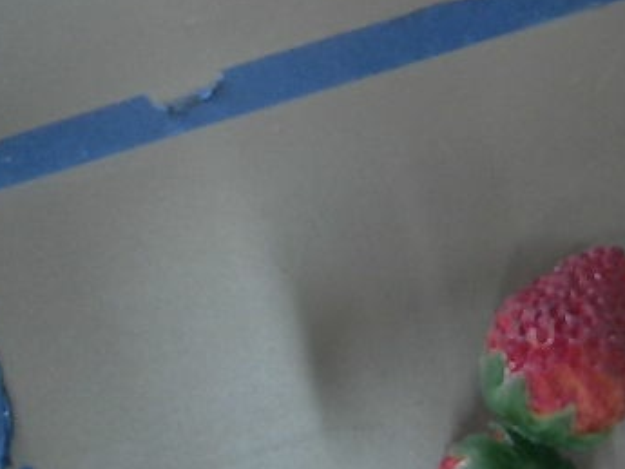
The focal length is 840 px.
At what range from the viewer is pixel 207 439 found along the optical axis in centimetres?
18.7

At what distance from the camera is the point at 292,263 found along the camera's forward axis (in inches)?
7.06

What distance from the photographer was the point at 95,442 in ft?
0.626

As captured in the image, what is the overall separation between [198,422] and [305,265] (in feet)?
0.138

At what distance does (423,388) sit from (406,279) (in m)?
0.024

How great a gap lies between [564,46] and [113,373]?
11.8 cm

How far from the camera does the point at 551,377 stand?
148 mm

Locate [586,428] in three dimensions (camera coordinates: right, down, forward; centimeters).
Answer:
(5.0, 3.6, 15.0)

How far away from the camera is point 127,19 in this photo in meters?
0.178

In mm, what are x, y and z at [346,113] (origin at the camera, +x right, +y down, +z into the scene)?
(7, -25, 174)

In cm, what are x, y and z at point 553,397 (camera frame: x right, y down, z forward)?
(4.3, 2.9, 14.8)

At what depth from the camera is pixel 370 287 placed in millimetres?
177

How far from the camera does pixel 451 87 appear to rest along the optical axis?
170 mm

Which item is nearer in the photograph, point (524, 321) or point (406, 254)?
point (524, 321)

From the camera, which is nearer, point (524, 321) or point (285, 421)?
point (524, 321)

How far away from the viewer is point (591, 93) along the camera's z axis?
0.165 metres

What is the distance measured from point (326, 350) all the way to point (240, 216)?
0.034 m

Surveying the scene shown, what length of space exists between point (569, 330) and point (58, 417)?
0.112 m

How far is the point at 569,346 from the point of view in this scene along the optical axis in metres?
0.147

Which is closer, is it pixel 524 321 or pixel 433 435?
pixel 524 321

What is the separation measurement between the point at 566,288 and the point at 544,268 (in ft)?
0.059
